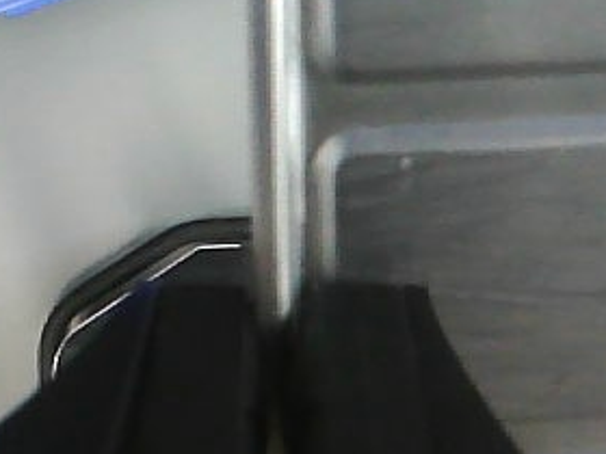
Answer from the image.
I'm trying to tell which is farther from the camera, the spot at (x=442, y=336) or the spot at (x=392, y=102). The spot at (x=392, y=102).
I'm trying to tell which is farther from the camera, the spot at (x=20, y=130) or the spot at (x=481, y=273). The spot at (x=20, y=130).
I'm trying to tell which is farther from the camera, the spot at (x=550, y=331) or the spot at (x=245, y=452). The spot at (x=550, y=331).
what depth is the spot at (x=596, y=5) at About 12.7 centimetres.
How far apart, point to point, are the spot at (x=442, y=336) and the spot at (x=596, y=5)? About 4.7 centimetres.
